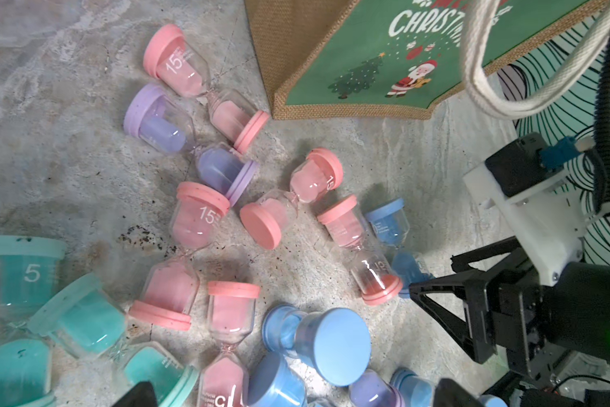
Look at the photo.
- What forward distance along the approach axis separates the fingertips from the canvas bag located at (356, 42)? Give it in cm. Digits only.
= 20.7
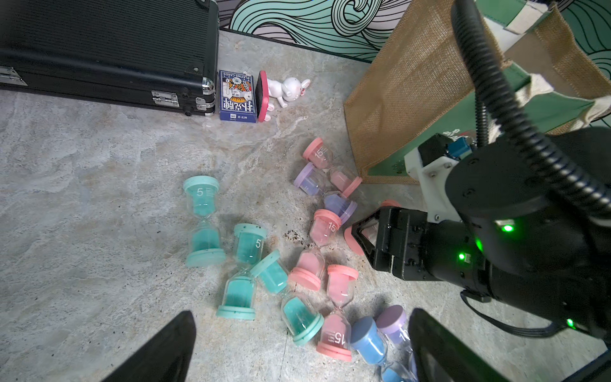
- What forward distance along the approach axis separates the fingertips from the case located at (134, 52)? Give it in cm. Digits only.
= 27.6
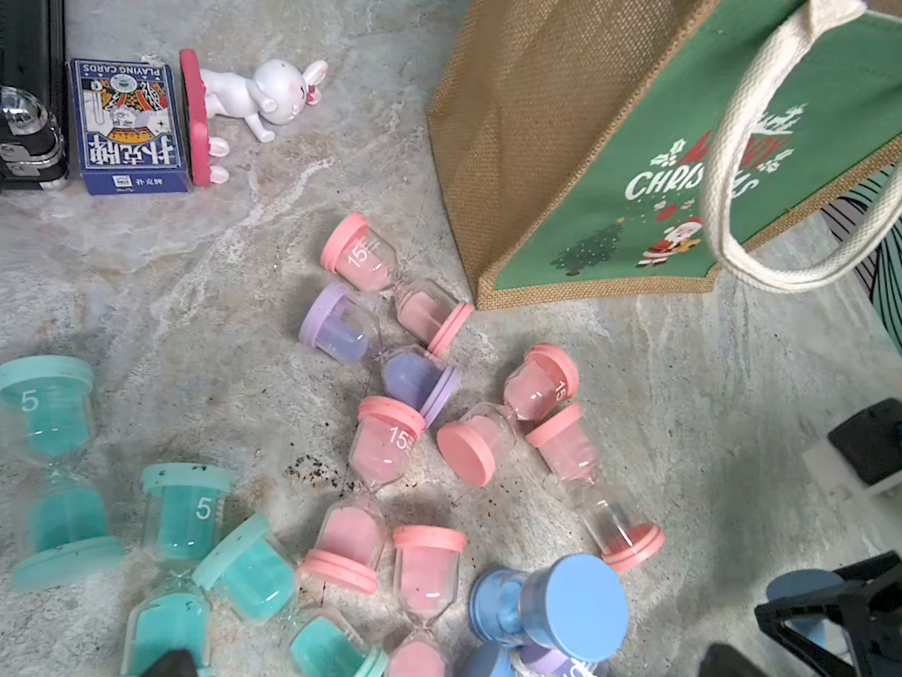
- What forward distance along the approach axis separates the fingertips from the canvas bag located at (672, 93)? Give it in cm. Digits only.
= 19.9
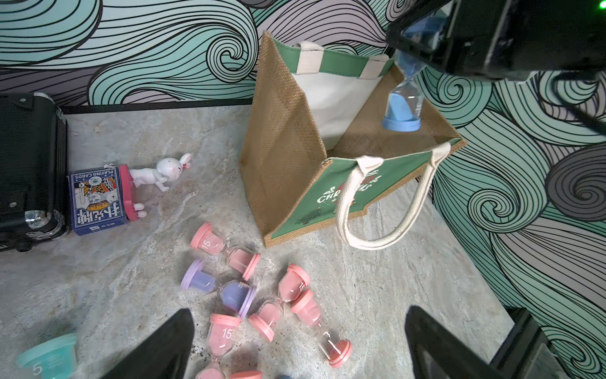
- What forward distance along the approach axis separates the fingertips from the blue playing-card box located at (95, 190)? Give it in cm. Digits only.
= 22.3
